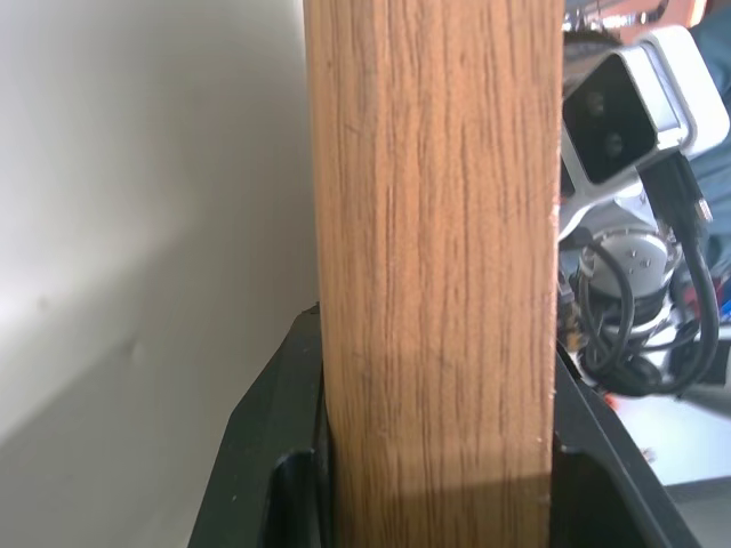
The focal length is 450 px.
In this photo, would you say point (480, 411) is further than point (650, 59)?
No

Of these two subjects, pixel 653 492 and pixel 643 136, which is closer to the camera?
pixel 653 492

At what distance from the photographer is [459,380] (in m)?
0.055

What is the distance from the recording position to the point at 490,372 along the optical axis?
55 millimetres

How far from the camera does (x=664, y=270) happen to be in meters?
0.270

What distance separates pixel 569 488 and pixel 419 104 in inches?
2.09

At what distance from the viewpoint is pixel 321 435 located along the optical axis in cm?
5.9

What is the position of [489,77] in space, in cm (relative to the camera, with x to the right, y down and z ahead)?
(1.5, -2.4, 5.3)

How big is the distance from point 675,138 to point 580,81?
0.039 m

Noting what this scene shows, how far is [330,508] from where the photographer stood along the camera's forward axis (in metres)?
0.061

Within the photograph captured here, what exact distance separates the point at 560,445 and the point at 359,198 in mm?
41

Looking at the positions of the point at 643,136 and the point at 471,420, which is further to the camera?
the point at 643,136

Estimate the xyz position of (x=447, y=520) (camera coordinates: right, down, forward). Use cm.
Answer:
(1.0, 3.1, 5.7)

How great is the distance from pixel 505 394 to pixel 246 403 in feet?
0.120

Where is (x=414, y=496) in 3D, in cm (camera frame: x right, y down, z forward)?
(0.6, 2.8, 5.7)

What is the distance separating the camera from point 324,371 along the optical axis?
6.2 centimetres

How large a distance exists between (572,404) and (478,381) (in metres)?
0.019

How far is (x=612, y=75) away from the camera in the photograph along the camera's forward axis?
0.498 ft

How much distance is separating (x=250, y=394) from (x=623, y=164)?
157 millimetres

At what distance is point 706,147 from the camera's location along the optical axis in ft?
0.497

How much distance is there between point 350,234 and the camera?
55 millimetres
